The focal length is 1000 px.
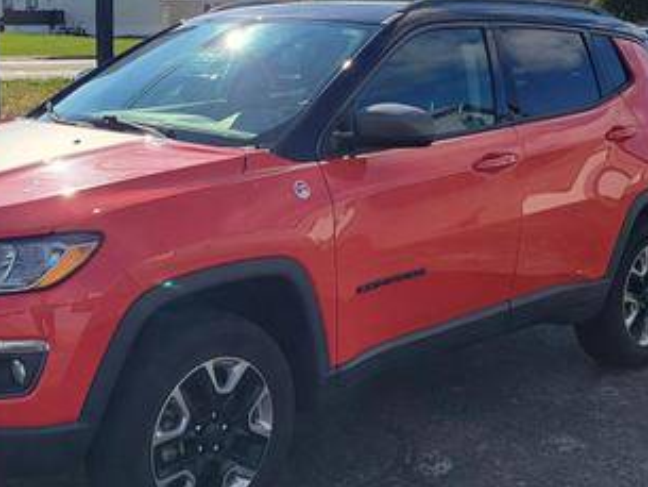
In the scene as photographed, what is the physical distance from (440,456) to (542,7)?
83.8 inches

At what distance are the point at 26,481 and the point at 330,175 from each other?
156 centimetres

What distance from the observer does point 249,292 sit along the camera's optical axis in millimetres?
3269

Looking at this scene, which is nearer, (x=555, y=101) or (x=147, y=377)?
(x=147, y=377)

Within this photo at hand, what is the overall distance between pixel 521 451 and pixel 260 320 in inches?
53.3

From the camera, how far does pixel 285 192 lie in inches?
127

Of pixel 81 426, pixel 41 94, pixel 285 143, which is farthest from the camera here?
pixel 41 94

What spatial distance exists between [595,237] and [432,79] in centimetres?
123

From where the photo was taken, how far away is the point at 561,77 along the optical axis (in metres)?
4.63

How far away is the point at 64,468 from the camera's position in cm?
284

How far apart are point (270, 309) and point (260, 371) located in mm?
231

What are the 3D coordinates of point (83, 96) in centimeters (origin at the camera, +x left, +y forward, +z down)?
(105, 425, -64)

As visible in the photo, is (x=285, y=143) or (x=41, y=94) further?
(x=41, y=94)

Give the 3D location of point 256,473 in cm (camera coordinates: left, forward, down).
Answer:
(23, 331, 75)

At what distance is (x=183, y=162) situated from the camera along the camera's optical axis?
3124mm

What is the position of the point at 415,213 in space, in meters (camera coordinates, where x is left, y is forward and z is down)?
(-0.33, 3.67, -0.11)

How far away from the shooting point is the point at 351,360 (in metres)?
3.54

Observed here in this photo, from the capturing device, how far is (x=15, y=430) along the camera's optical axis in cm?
274

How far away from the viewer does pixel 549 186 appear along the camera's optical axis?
4.35 m

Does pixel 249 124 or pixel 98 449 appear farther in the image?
pixel 249 124

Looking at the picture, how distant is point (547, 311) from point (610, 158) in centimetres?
79

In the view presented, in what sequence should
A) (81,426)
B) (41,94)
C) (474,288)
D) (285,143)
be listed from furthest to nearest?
(41,94)
(474,288)
(285,143)
(81,426)

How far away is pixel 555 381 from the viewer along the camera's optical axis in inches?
196
